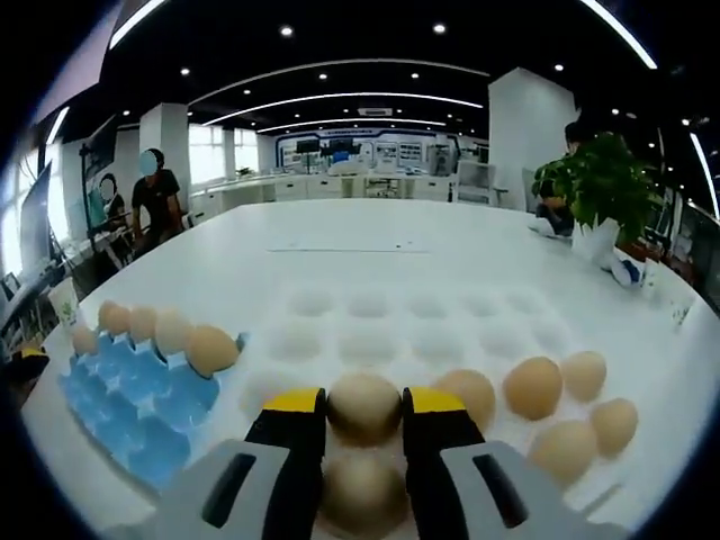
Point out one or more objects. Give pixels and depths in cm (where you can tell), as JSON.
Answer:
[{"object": "blue egg tray", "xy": [122, 407]}, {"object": "person", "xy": [152, 194]}, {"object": "white tray", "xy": [371, 306], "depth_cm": 20.8}, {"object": "white table", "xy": [338, 242], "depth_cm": 45.2}, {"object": "potted plant", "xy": [602, 186]}]

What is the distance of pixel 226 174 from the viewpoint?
503.8 cm

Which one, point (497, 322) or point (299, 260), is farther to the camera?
point (299, 260)

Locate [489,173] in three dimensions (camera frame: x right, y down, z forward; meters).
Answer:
(1.528, -1.276, 2.382)

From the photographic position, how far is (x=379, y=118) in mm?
5112

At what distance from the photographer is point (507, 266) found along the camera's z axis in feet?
1.186

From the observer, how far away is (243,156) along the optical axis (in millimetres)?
5189

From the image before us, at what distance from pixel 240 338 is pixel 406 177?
267.7 cm

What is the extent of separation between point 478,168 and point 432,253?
8.852 feet

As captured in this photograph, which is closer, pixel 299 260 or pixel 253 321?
pixel 253 321

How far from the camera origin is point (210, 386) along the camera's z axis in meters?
0.120

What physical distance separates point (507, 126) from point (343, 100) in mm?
4002

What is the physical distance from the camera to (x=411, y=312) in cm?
20.0

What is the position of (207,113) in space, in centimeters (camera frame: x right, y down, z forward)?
(-349.4, -372.4, 346.3)

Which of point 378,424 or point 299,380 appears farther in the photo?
point 299,380

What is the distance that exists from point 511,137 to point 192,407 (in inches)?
146.65

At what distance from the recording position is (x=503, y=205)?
2607 millimetres

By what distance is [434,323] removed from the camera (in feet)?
0.608
